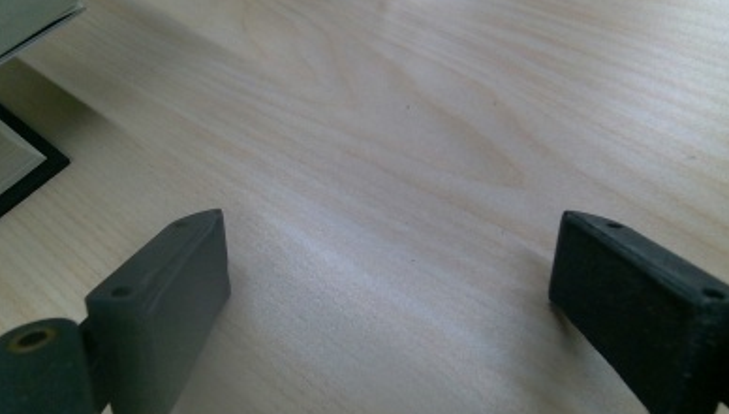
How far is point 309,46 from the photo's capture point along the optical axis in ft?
0.475

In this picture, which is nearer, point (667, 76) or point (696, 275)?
point (696, 275)

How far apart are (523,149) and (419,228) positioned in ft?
0.140

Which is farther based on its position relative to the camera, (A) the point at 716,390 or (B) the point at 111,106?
(B) the point at 111,106

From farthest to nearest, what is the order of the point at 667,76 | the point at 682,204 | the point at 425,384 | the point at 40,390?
1. the point at 667,76
2. the point at 682,204
3. the point at 425,384
4. the point at 40,390

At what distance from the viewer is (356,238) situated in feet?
0.360

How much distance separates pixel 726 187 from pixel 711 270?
29mm

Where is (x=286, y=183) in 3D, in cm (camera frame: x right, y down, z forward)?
(-2.3, -0.7, 11.7)

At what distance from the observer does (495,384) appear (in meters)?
0.093

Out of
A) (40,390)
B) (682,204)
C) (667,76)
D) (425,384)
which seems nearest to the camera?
(40,390)

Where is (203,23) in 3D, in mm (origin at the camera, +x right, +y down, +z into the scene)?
(-60, -68, 150)

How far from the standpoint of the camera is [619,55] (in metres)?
0.145

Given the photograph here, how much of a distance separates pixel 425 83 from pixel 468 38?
0.028m

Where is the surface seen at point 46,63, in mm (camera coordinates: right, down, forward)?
(-112, -50, 139)

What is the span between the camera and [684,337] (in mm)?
61

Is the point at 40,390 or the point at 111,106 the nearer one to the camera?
the point at 40,390

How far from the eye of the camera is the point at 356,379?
0.093 meters

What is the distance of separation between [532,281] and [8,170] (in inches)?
5.78

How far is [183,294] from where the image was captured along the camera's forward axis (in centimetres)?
6.9

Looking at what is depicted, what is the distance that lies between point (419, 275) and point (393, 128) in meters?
0.048

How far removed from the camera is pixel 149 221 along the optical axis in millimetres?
111

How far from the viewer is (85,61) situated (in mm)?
140

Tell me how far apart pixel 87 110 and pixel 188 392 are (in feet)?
0.318
